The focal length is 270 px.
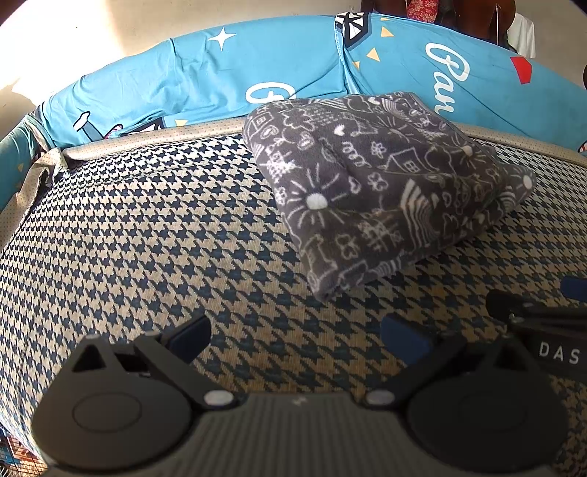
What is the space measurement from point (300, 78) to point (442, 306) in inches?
14.30

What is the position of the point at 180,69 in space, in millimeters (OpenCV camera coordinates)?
(-194, -295, 339)

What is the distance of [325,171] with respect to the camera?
0.716 feet

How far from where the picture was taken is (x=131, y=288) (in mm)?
231

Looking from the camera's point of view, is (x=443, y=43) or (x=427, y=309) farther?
(x=443, y=43)

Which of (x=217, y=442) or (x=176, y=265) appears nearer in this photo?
(x=217, y=442)

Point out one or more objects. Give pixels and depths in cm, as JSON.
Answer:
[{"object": "houndstooth-woven cushion", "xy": [147, 235], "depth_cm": 27.0}, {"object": "grey fleece garment", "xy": [382, 195], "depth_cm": 21.5}]

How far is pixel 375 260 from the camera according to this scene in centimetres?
19.2

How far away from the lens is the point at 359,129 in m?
0.235

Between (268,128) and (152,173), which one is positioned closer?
(268,128)

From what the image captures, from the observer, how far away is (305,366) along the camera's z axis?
18.7cm

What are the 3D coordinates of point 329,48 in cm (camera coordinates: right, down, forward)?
(4.4, -30.3, 32.4)

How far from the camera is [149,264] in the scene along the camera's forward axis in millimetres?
246

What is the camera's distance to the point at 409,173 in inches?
8.53

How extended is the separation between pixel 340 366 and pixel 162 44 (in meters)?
0.530

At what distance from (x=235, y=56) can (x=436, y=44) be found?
320 mm

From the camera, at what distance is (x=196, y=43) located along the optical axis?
0.322m

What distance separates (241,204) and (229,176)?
0.178 feet
